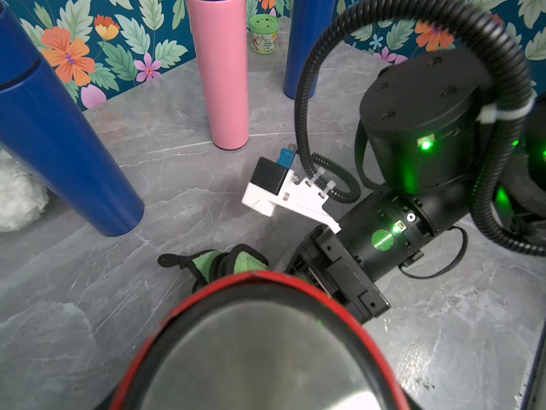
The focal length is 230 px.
(1) depth from camera for the small green jar at <263, 33>
I need it in inches.
Solution: The camera is 20.4 inches from the small green jar at <263, 33>.
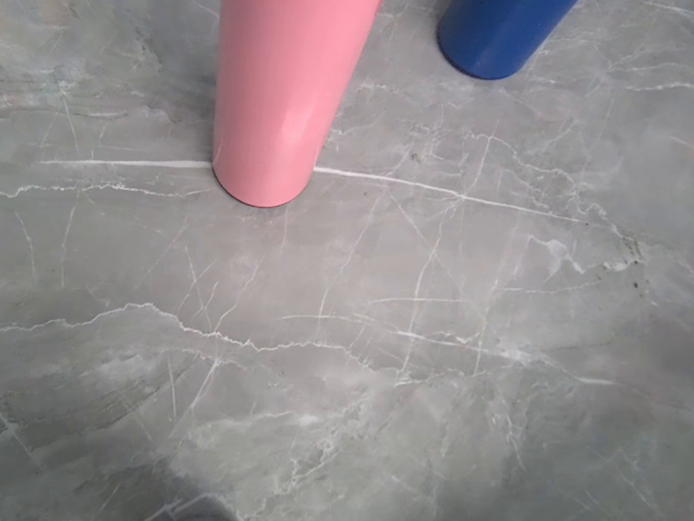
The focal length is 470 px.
(2) depth from camera for the pink thermos at <281, 53>
I need it in inches.
Solution: The camera is 7.2 inches from the pink thermos at <281, 53>.
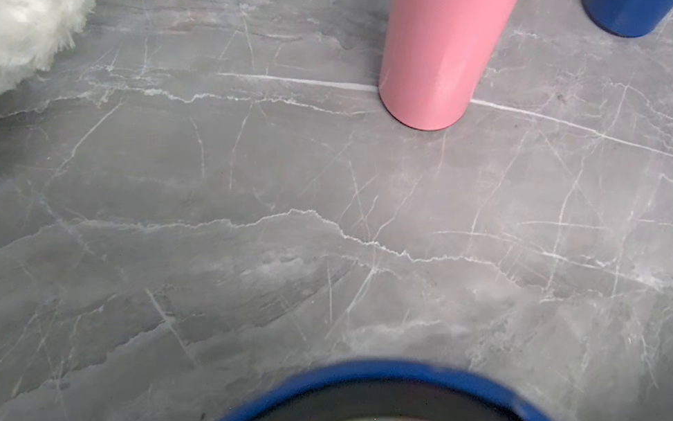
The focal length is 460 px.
(3) depth from camera for the point at <409, 61>
I need it in inches.
Solution: The camera is 10.0 inches from the point at <409, 61>.
